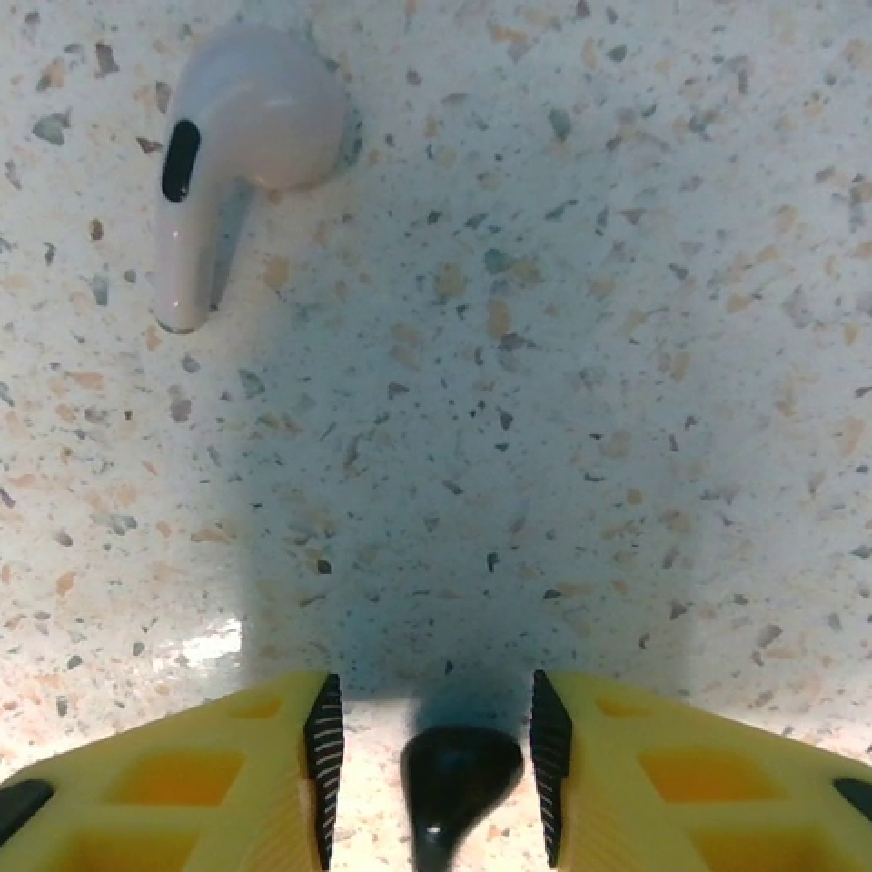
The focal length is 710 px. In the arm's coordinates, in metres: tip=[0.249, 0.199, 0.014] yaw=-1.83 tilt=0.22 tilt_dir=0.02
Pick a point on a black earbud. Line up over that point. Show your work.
Black earbud: pixel (451, 785)
Spot straight below the gripper: (438, 686)
Gap right in the image ≈ 0.002 m
Gap up in the image ≈ -0.009 m
Image right, in the arm's axes = (cos(yaw), sin(yaw)) = (cos(-1.83), sin(-1.83)) = (-0.256, -0.967)
Image up, in the arm's axes = (-sin(yaw), cos(yaw)) = (0.967, -0.256)
Move = gap right × image right + gap up × image up = 0.002 × (-0.256, -0.967) + (-0.009) × (0.967, -0.256) = (-0.009, 0.000) m
Target = tip + move = (0.249, 0.199) + (-0.009, 0.000) = (0.240, 0.199) m
Length of the move = √((-0.009)² + 0.000²) = 0.009 m
Lined up before the move (within 0.02 m)? 0.009 < 0.02, so yes
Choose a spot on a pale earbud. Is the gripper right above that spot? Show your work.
Pale earbud: pixel (231, 138)
Spot straight below the gripper: (438, 686)
Gap right in the image ≈ -0.018 m
Gap up in the image ≈ 0.068 m
Image right, in the arm's axes = (cos(yaw), sin(yaw)) = (cos(-1.83), sin(-1.83)) = (-0.256, -0.967)
Image up, in the arm's axes = (-sin(yaw), cos(yaw)) = (0.967, -0.256)
Move = gap right × image right + gap up × image up = -0.018 × (-0.256, -0.967) + 0.068 × (0.967, -0.256) = (0.070, 0.000) m
Target = tip + move = (0.249, 0.199) + (0.070, 0.000) = (0.319, 0.199) m
Length of the move = √(0.070² + 0.000²) = 0.070 m
Lined up (within 0.02 m)? 0.070 ≥ 0.02, so no
